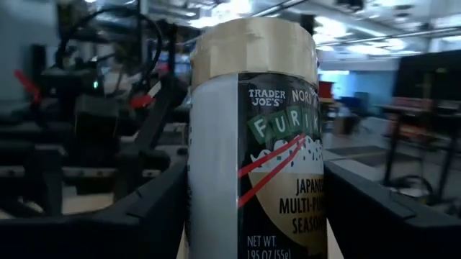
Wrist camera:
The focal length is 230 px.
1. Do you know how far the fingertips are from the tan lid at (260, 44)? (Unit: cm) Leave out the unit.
6
